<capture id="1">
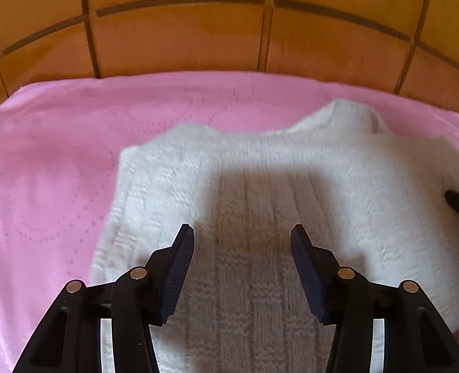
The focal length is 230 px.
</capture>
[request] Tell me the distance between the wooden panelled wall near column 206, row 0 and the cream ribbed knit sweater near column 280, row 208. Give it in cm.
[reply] 41
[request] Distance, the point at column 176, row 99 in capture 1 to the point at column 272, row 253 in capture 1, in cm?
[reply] 27
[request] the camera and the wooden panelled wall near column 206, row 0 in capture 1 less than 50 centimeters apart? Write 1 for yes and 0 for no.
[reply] 1
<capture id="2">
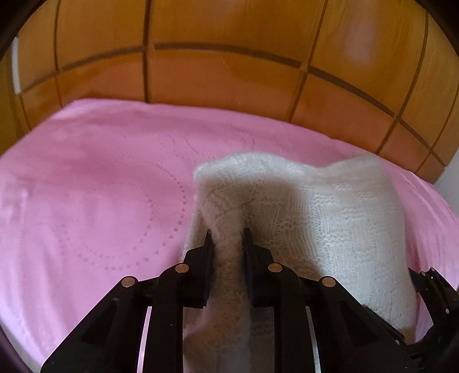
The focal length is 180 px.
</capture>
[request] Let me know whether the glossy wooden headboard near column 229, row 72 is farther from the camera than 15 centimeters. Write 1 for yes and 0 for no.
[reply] 1
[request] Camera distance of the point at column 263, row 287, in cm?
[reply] 7
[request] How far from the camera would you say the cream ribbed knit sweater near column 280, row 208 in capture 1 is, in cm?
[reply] 14
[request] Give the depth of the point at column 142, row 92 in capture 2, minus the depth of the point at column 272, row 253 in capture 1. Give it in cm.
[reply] 24
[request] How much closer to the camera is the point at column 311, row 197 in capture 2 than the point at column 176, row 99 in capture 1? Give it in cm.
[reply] 20
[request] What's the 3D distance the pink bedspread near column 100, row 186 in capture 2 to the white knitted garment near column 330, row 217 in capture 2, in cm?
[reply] 24
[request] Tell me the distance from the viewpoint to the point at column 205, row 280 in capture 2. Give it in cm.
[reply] 7
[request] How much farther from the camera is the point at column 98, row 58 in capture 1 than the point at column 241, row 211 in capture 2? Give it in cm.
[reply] 27
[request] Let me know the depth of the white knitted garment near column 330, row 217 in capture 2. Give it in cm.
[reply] 11
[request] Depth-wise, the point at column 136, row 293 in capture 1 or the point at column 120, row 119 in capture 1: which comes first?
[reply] point at column 136, row 293 in capture 1
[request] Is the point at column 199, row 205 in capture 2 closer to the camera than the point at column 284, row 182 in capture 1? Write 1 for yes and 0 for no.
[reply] 1
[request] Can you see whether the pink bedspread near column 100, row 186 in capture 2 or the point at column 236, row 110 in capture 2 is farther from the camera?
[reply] point at column 236, row 110 in capture 2
